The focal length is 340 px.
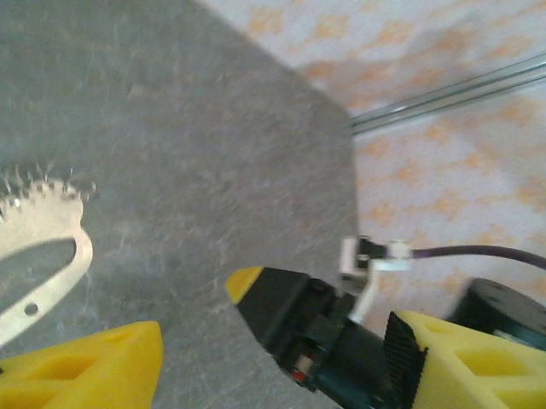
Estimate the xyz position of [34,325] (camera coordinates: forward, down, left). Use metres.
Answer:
(0.241, 0.087, 0.170)

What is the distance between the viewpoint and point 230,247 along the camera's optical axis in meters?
0.40

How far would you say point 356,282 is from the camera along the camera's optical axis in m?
0.27

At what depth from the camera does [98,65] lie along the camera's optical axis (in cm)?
30.3

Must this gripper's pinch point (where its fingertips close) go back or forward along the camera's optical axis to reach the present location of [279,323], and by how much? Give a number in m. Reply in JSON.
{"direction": "forward", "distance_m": 0.135}

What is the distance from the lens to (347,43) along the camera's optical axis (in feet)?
1.64

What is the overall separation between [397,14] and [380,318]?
1.709 feet

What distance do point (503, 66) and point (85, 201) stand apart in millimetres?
646

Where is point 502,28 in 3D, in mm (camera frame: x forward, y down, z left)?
(471, -250, -330)

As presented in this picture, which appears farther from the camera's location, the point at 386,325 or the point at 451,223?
the point at 386,325

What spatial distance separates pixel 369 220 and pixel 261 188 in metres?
0.33

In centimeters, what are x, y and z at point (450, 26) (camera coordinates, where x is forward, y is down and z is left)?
(46.7, -25.1, -25.6)

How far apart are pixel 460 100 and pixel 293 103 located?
310 millimetres

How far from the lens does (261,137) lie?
46.8cm

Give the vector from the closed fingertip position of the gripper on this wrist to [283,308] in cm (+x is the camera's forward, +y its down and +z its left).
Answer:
(13.9, 3.7, -0.9)

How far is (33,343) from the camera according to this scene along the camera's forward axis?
0.786 ft

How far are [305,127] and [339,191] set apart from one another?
5.42 inches

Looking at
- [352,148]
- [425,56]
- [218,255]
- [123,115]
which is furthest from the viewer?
[352,148]

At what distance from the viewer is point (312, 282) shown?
9.55 inches

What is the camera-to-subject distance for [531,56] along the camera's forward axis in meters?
0.53

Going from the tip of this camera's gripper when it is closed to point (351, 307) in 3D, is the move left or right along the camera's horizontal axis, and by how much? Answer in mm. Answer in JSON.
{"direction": "right", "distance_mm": 54}

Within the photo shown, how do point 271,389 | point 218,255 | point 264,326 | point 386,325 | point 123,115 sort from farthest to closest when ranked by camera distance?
point 386,325 → point 271,389 → point 218,255 → point 123,115 → point 264,326

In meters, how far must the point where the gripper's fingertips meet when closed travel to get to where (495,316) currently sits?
0.15

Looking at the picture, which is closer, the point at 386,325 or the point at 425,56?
the point at 425,56

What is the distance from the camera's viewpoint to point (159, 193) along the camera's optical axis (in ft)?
1.10

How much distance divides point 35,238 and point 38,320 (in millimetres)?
61

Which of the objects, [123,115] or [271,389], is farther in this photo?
[271,389]
